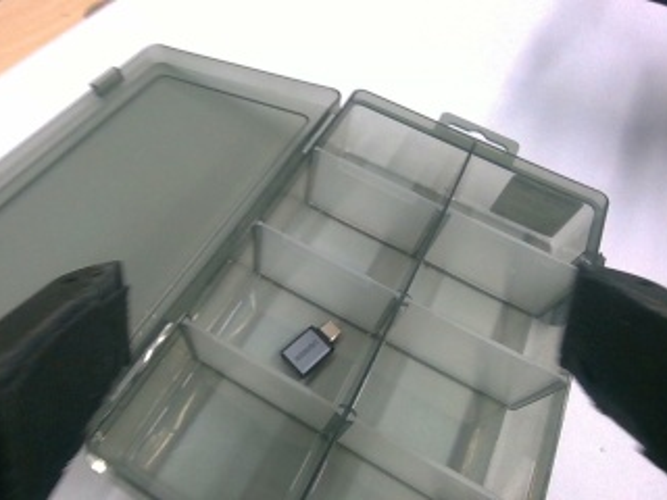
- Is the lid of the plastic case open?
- Yes, the lid of the plastic case is open.
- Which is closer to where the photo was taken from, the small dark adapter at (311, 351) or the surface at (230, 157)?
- The small dark adapter at (311, 351).
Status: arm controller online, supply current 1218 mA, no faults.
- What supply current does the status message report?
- The status message reports a supply current of 1218 mA.
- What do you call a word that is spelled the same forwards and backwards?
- A word spelled the same forwards and backwards is called a palindrome.
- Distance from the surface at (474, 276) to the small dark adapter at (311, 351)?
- 3.4 in.
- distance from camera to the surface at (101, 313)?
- 2.9 in.
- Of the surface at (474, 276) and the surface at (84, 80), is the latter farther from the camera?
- Yes.
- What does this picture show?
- An open, see-through grey plastic organizer sits on a white surface with a small grey adapter in one of its compartments, and black gripper fingers show at the sides.
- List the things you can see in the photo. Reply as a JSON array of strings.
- ["clear grey plastic organizer box with dividers", "open lid", "small grey adapter with a metal plug", "white table surface", "two black gripper fingers"]
